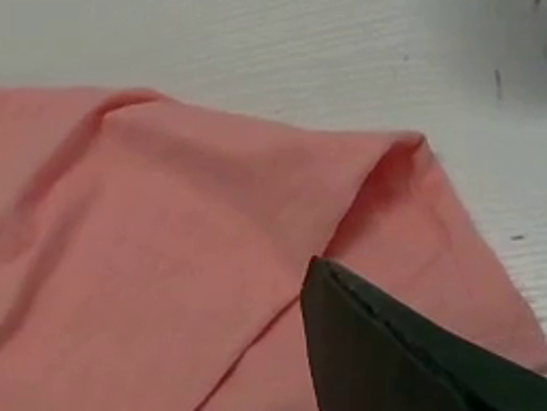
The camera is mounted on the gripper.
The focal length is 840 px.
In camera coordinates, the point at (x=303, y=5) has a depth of 42 centimeters.
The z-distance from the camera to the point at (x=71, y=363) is 38 centimeters.
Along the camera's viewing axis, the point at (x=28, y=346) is 39 centimeters out.
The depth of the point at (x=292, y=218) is 38 centimeters.
